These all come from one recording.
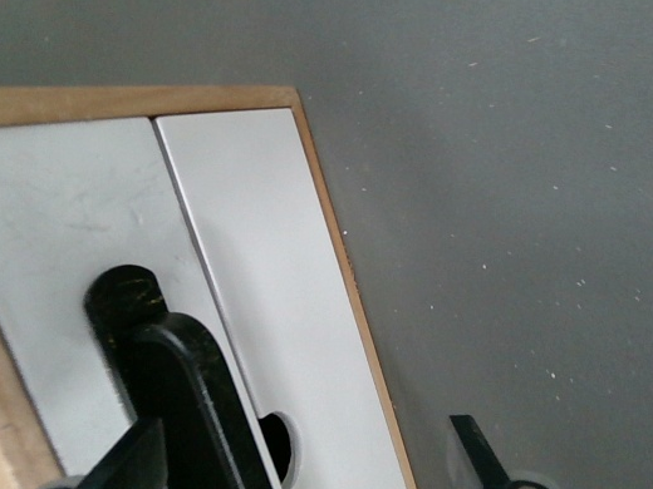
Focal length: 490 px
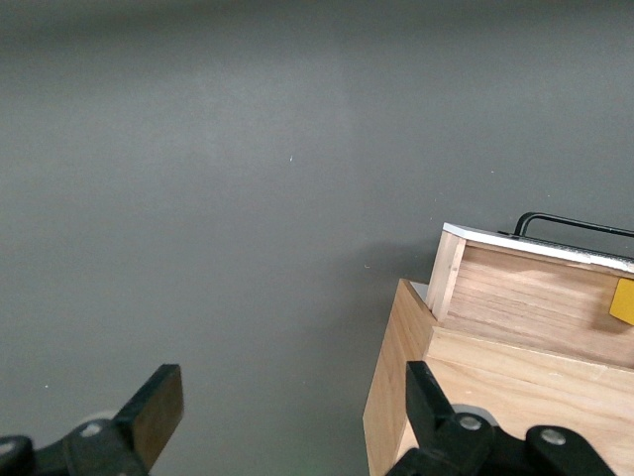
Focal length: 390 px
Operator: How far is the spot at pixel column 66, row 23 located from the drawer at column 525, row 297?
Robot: 74.5 cm
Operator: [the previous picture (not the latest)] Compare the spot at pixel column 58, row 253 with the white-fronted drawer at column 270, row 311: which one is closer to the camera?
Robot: the spot at pixel column 58, row 253
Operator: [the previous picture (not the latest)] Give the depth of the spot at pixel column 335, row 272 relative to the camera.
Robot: 29.2 cm
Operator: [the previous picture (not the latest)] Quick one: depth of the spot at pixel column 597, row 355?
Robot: 24.6 cm
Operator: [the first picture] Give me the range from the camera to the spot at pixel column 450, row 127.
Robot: 25.4 cm
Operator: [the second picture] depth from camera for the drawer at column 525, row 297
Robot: 48.0 cm
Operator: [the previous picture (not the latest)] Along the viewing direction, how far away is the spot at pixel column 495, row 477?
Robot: 11.3 cm
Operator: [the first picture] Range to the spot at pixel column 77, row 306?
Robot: 16.0 cm
